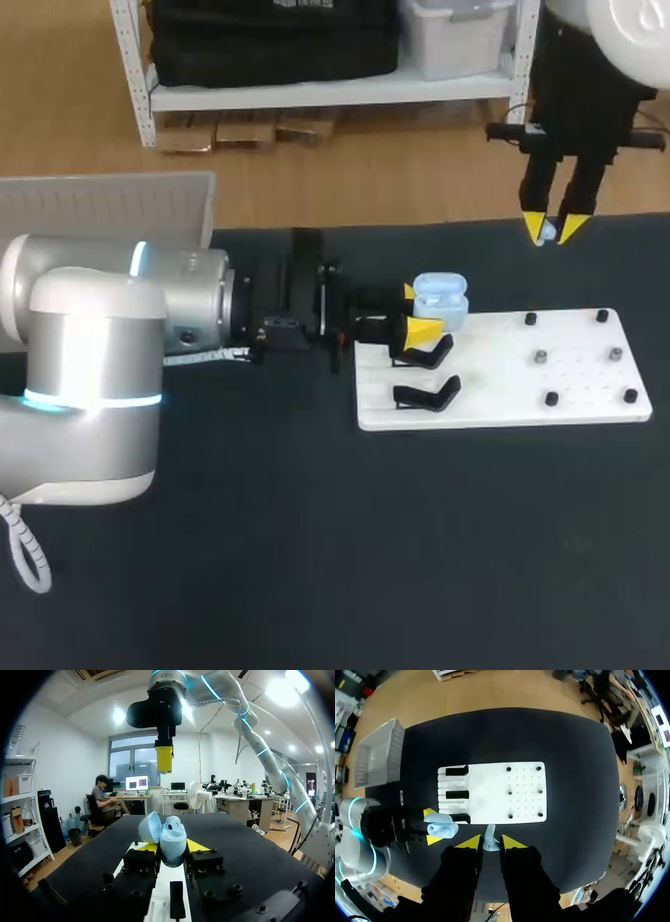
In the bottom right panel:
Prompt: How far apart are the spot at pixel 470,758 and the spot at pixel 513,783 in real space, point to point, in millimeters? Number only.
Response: 135

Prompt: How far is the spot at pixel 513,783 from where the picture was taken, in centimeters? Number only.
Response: 31.5

